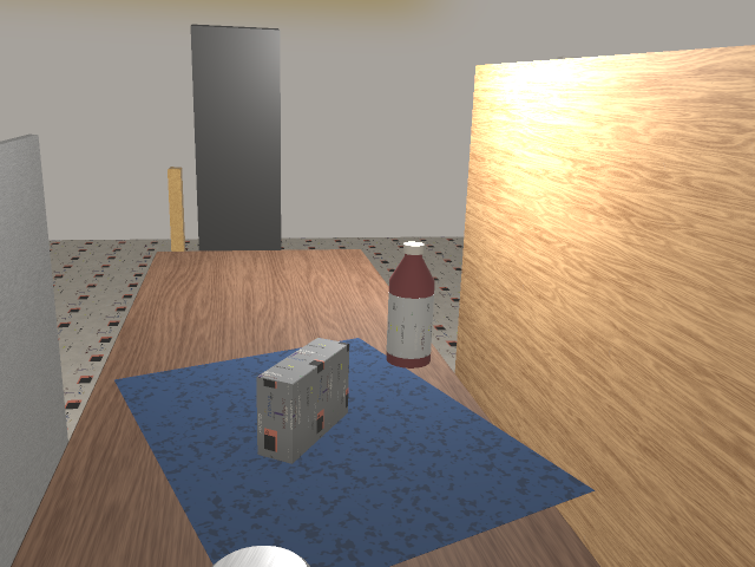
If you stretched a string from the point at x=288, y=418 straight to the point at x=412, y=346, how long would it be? ~31 centimeters
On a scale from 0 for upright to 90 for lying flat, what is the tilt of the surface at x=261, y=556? ~90°
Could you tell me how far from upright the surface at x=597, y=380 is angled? ~0°
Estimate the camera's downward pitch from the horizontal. ~16°
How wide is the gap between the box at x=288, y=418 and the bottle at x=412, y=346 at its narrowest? ~17 centimeters
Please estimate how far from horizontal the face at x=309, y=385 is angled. ~90°
